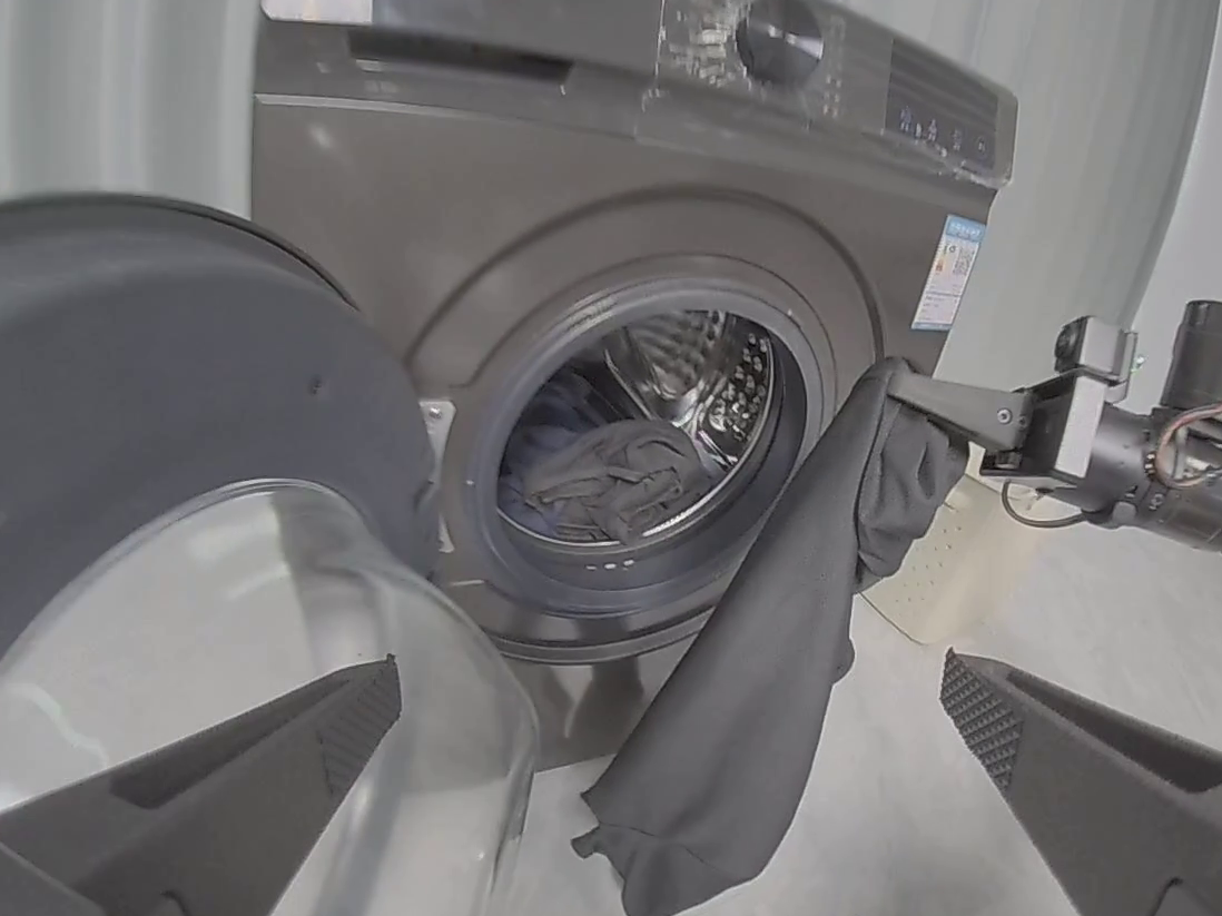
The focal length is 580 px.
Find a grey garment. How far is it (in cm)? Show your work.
Location: (618, 481)
Opposite edges: (585, 433), (642, 533)
Size in pixels = sqrt((642 - 585)^2 + (533 - 433)^2) = 115 px
Actual size: about 12.8 cm
Distance = focal length * actual size / size in pixels = 580 * 12.8 / 115 = 64.6 cm
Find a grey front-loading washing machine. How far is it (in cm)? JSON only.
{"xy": [595, 166], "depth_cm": 33.6}
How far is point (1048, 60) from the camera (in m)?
1.21
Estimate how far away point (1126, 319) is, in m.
2.10
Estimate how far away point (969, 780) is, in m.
0.69
